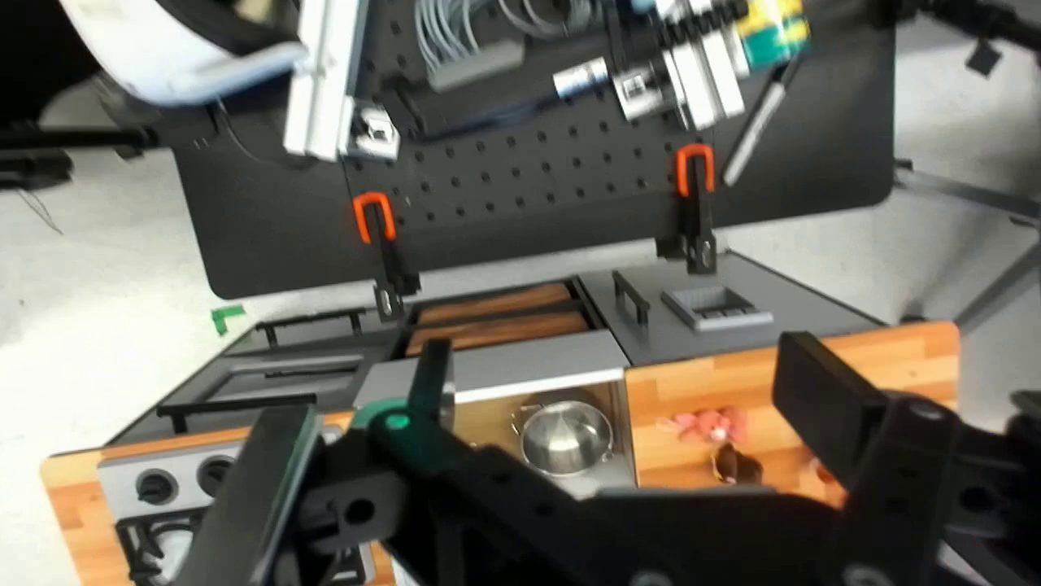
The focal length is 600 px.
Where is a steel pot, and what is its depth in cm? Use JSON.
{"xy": [565, 432], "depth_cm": 79.2}
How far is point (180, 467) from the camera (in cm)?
71.5
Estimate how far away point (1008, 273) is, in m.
1.248
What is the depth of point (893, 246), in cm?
133.4
